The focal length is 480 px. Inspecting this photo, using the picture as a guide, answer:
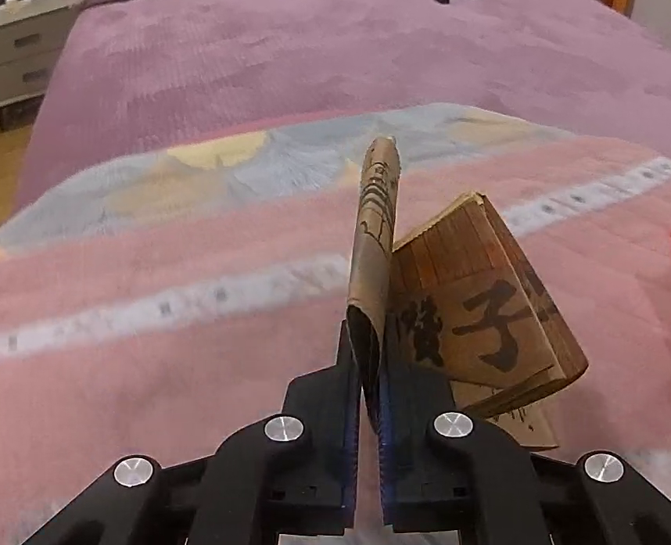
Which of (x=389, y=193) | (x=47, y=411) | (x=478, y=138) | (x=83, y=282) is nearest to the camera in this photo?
(x=389, y=193)

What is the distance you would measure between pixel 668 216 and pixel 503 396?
194mm

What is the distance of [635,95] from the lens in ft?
2.573

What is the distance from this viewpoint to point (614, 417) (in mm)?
156

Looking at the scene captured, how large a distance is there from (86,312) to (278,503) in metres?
0.144

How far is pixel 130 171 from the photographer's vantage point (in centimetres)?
24.4

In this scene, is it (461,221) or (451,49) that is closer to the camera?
(461,221)

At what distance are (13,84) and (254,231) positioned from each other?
6.100 feet

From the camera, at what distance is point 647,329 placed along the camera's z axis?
0.593 feet

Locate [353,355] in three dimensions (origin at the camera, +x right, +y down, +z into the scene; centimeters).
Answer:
(0.4, 1.8, 10.3)

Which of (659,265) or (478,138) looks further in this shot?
(478,138)

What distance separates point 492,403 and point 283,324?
8.9 centimetres

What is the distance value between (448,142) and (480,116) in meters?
0.045

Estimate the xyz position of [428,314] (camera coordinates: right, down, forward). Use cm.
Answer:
(2.7, 1.3, 14.0)

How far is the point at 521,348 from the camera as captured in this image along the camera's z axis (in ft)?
0.376

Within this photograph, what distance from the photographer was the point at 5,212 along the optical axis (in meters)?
1.228

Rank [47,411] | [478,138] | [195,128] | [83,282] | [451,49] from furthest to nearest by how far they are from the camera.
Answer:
[451,49] → [195,128] → [478,138] → [83,282] → [47,411]

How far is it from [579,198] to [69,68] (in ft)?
3.020

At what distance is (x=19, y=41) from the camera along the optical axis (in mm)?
1345

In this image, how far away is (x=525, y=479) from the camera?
6.6cm

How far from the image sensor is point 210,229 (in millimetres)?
214

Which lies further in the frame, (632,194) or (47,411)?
(632,194)

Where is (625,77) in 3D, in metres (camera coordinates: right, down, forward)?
(0.624, -0.407, 0.838)
